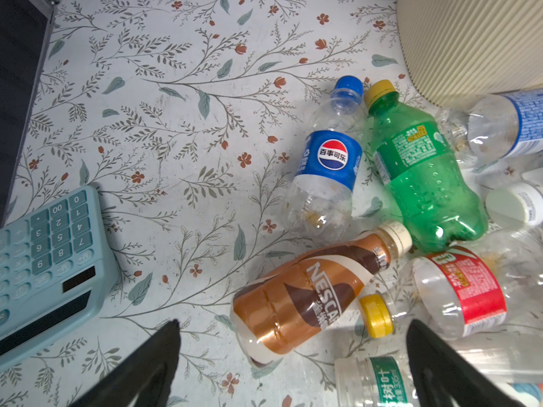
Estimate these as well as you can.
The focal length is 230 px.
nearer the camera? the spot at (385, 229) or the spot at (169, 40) the spot at (385, 229)
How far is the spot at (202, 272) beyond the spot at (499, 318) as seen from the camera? 97 millimeters
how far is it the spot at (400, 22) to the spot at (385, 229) 253 millimeters
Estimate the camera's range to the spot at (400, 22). 273 millimeters
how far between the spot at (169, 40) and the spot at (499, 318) 455 millimeters
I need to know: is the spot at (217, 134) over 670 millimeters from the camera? nope
